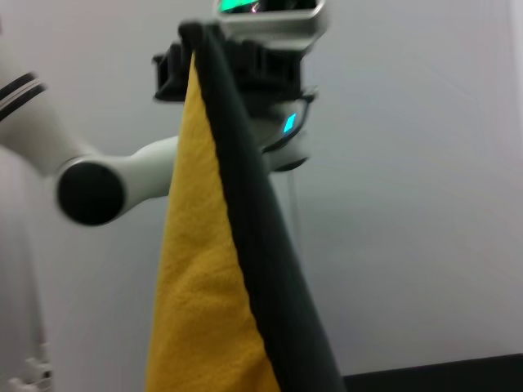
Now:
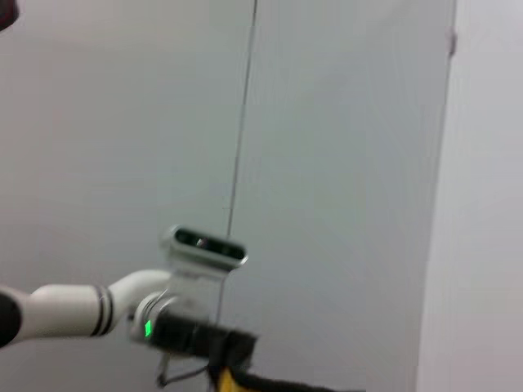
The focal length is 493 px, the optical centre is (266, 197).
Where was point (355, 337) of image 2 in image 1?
[445, 215]
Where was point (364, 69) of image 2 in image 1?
out of view
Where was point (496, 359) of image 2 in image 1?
out of view
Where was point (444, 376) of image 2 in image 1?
out of view
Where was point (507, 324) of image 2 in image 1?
out of view
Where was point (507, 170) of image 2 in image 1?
out of view
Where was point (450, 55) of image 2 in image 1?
out of view
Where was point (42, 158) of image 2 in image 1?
[75, 91]
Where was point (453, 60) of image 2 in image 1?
out of view
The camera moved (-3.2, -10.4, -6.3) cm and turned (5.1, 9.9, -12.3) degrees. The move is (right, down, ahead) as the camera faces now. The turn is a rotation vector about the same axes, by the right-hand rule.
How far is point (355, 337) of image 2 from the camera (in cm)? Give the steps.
Same point in image 1: (445, 215)
Lens distortion: small
With the camera's turn undone = (445, 215) rotated by (-5.1, -9.9, 12.3) degrees = (343, 285)
Shift in y = 285 - 337 = -52 px
Pixels from centre = 285 - 197 = 88 px
Depth = (focal length · move down - pixels from centre · move ahead) / shift = (493 · (-10.4) - 88 · (-6.3)) / (-52) = (-5127.2 - (-554.4)) / (-52) = -4572.8 / (-52) = 87.9 cm
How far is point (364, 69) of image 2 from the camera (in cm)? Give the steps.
Same point in image 1: out of view, so can't triangulate
Depth by eye ≈ 90.0 cm
